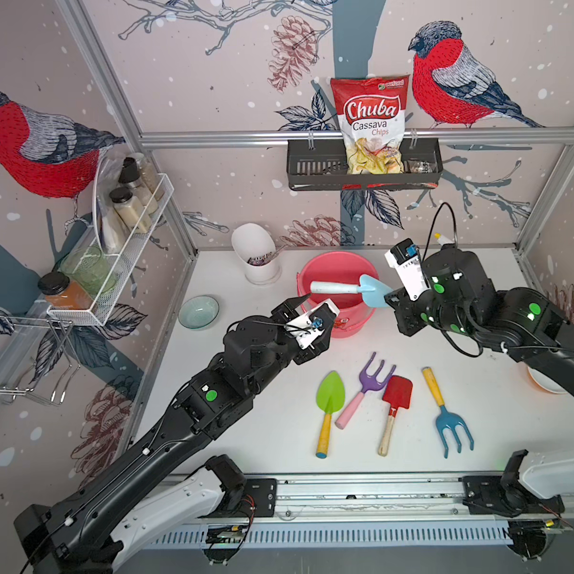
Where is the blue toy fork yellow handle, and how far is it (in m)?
(445, 418), 0.852 m
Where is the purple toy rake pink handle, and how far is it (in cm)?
(367, 384), 91.3 cm
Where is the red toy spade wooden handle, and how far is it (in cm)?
(397, 393), 87.3 cm
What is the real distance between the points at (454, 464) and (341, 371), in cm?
34.2
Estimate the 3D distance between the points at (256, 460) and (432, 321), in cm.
56.9
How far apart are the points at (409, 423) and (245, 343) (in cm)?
55.0
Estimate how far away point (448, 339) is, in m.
0.561
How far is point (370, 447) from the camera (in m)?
0.813
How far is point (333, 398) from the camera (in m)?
0.896
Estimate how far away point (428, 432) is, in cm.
85.1
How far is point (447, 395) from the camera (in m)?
0.899
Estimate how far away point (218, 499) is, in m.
0.620
